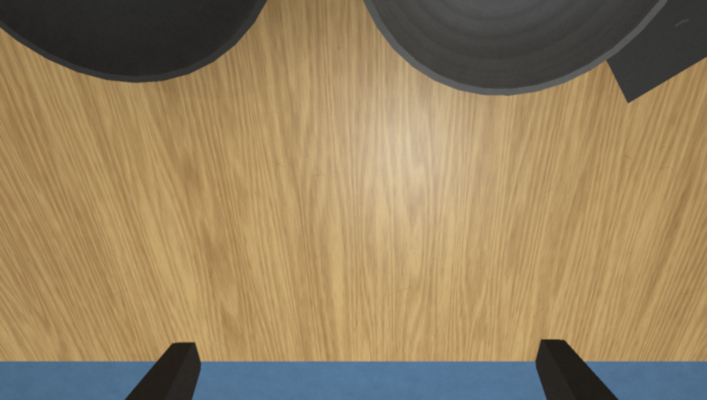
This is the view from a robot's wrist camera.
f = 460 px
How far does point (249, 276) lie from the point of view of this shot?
roughly 31 cm
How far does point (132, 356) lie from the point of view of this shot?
roughly 35 cm
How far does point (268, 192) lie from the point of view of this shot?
roughly 28 cm
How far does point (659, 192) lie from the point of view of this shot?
roughly 27 cm
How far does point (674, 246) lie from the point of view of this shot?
roughly 29 cm
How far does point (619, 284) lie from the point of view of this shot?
roughly 30 cm
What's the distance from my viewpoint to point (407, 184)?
roughly 27 cm
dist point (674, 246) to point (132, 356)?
roughly 39 cm
